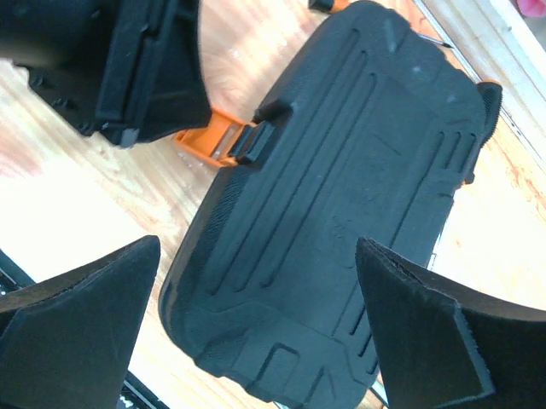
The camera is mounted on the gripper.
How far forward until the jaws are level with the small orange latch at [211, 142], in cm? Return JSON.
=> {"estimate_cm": 9.7}
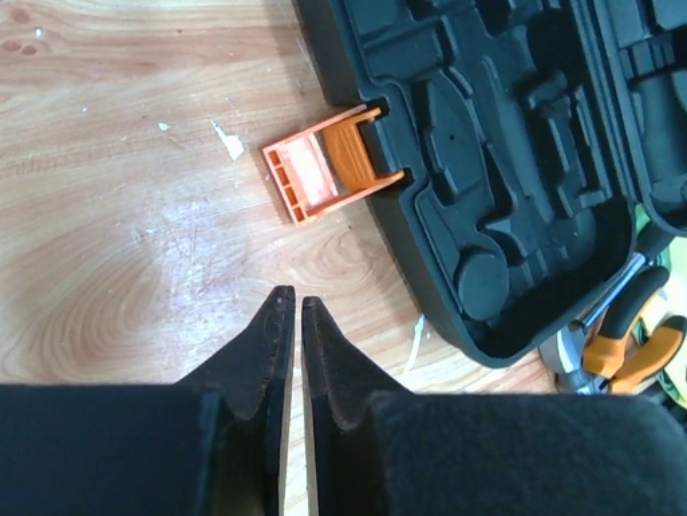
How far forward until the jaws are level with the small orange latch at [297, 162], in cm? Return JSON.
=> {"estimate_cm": 9.1}
